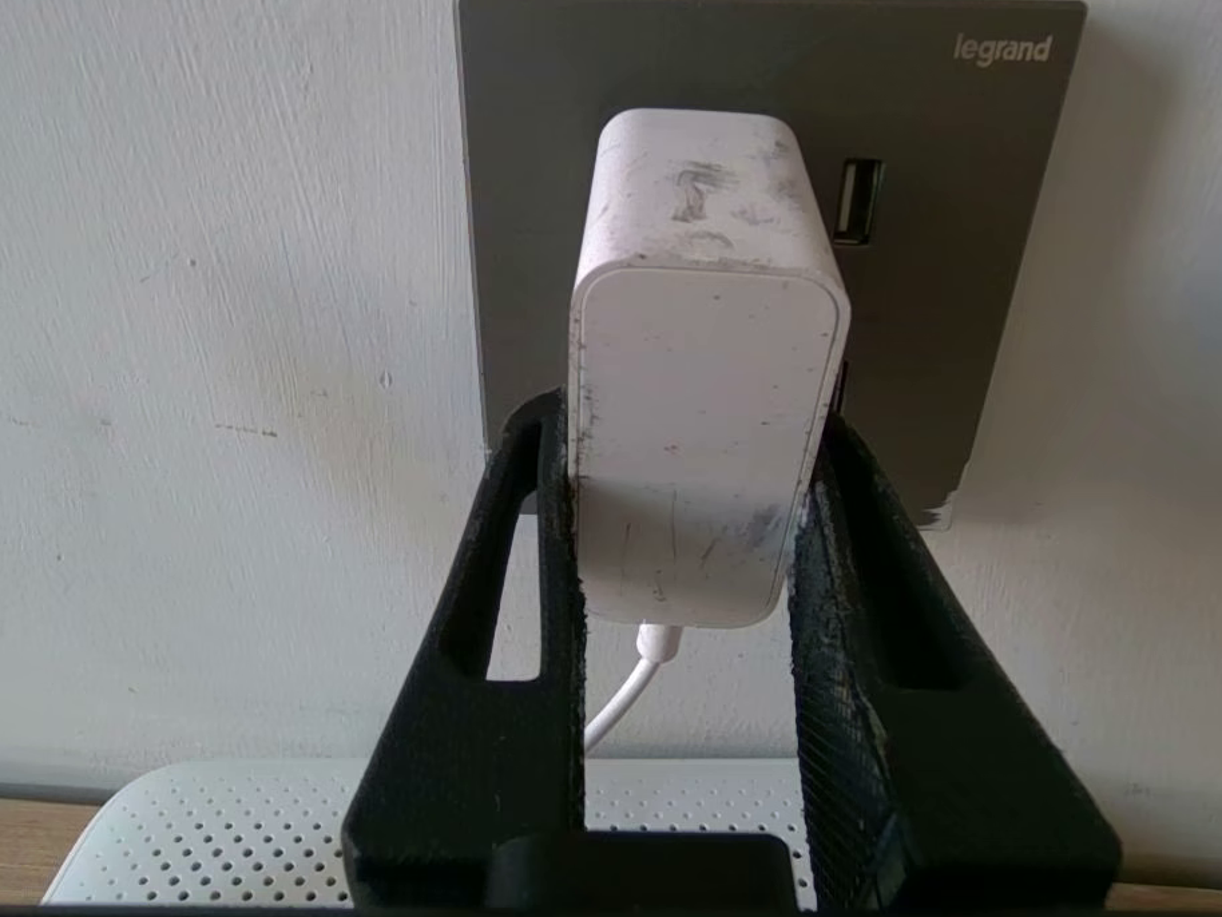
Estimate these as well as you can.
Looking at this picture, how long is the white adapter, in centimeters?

roughly 7.4 cm

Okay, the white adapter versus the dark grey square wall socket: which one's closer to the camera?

the white adapter

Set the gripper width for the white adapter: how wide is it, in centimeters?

roughly 3.1 cm

